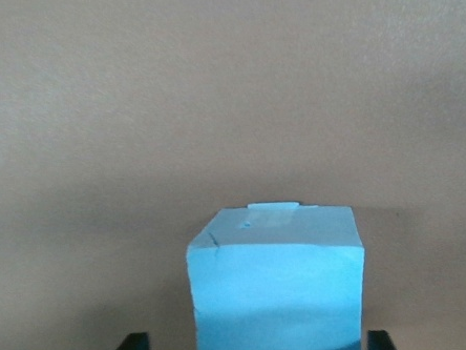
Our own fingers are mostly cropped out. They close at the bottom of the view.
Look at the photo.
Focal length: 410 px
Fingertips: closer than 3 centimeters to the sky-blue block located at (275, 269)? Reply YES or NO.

NO

